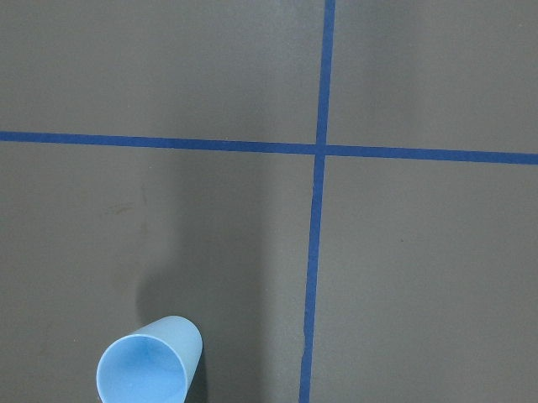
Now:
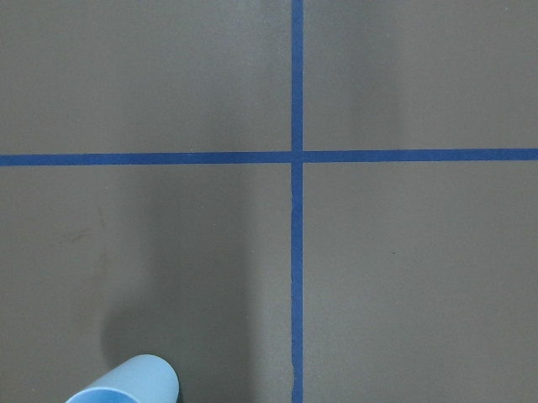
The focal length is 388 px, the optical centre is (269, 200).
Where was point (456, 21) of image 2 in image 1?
[473, 35]
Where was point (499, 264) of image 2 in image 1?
[497, 258]
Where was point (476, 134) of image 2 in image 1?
[484, 139]
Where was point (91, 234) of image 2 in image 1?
[134, 207]
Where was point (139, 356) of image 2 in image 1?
[170, 316]
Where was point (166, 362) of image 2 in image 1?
[193, 323]
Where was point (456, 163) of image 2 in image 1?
[463, 163]
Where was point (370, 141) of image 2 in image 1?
[387, 139]
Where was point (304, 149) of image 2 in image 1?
[327, 143]
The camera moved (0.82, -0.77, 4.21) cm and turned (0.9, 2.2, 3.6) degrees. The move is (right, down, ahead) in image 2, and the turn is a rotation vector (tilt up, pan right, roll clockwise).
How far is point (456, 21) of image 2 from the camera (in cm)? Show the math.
In image 1: (473, 35)
Lens distortion: small
With the camera's turn undone = (473, 35) rotated by (-0.9, -2.2, -3.6) degrees = (443, 33)
Parallax in x = 443 - 456 = -13 px
Pixels from centre = 443 - 269 = 174 px
Depth = (focal length × move right - pixels from centre × move ahead) / parallax = (388 × 0.82 - 174 × 4.21) / (-13) = (318.16 - 732.54) / (-13) = -414.38 / (-13) = 31.9 cm
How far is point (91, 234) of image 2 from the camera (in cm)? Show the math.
In image 1: (134, 207)
Lens distortion: small
With the camera's turn undone = (134, 207) rotated by (-0.9, -2.2, -3.6) degrees = (118, 222)
Parallax in x = 118 - 91 = 27 px
Pixels from centre = 118 - 269 = -151 px
Depth = (focal length × move right - pixels from centre × move ahead) / parallax = (388 × 0.82 - (-151) × 4.21) / 27 = (318.16 - (-635.71)) / 27 = 953.87 / 27 = 35.3 cm
